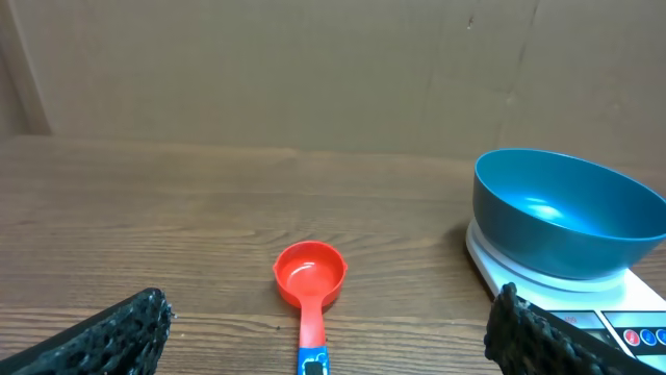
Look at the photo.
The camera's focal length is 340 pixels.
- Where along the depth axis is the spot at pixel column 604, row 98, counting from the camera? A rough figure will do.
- From the lens, the spot at pixel column 604, row 98 is about 59 cm away.
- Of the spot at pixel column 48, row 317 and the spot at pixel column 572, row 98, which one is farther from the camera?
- Checking the spot at pixel column 572, row 98 against the spot at pixel column 48, row 317, the farther from the camera turns out to be the spot at pixel column 572, row 98.
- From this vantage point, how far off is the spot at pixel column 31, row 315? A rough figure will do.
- The spot at pixel column 31, row 315 is at a depth of 28 cm.
